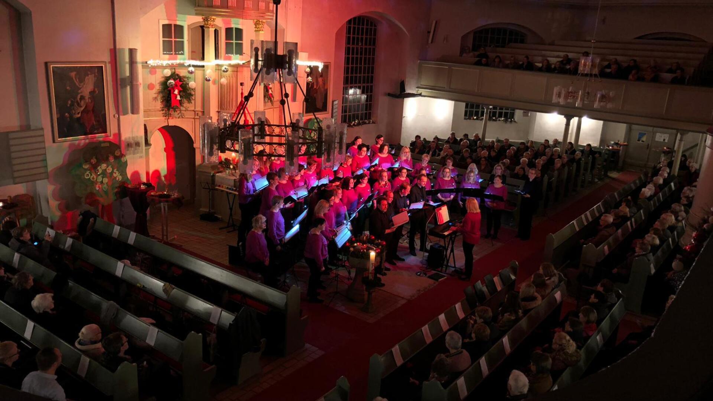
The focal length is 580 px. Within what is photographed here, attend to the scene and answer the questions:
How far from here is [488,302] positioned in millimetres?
8453

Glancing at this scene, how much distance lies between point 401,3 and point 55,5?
482 inches

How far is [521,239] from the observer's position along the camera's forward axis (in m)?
13.9

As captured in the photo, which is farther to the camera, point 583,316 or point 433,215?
point 433,215

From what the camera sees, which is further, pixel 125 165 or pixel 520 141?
pixel 520 141

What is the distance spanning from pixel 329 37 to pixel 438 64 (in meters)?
5.28

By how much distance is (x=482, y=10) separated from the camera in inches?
880

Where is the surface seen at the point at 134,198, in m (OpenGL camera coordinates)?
(-4.60, 0.03, -12.00)

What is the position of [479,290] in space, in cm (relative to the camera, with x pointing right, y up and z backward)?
(181, -131, -849)

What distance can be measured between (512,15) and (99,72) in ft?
54.5

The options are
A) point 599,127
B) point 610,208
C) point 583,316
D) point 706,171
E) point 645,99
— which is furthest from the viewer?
point 599,127

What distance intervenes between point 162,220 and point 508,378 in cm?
857

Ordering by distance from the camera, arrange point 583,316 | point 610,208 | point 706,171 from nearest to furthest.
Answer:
point 583,316, point 706,171, point 610,208

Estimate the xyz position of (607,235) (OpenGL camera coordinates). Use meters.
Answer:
(4.78, -0.67, -11.02)

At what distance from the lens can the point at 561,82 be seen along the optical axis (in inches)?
725

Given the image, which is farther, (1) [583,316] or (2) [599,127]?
(2) [599,127]

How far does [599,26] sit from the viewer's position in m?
24.0

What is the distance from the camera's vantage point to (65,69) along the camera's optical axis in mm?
11227

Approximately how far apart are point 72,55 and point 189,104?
336cm

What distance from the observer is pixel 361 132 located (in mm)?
20969

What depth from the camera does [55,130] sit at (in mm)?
11336

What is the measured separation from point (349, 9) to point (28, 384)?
50.1 ft

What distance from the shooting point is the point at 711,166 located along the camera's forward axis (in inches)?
432
